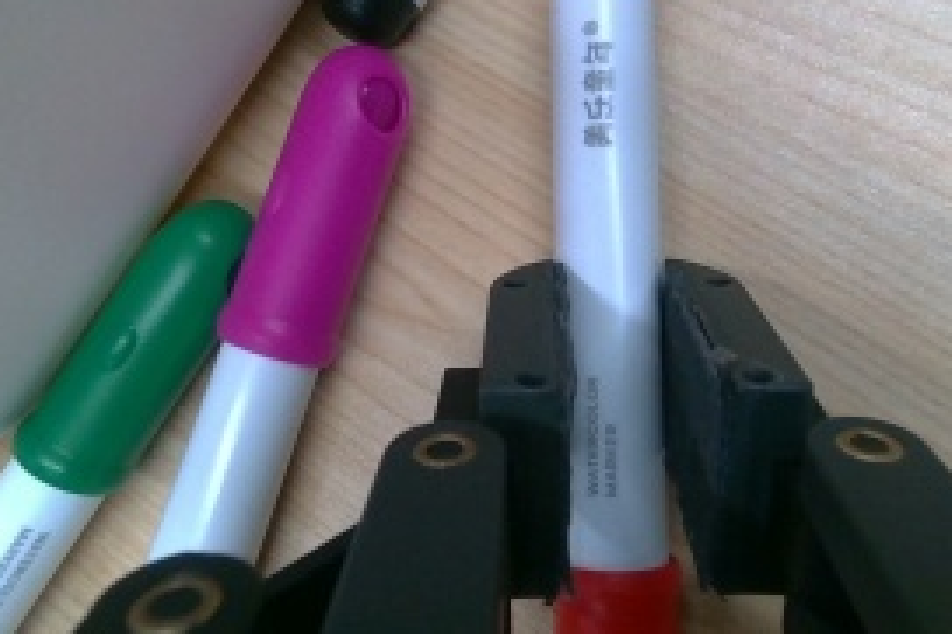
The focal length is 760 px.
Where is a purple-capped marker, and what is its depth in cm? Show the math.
Pixel: (281, 324)
Edge pixels: (232, 293), (342, 329)
Apparent size = √((342 − 232)² + (329 − 293)²) = 116 px
True size ≈ 1.6 cm
Distance = focal length × true size ÷ apparent size = 760 × 1.6 ÷ 116 = 10.5 cm
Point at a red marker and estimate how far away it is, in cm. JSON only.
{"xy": [621, 607], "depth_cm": 8.3}
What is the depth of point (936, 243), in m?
0.108
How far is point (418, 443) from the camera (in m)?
0.069
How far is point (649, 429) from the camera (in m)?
0.087
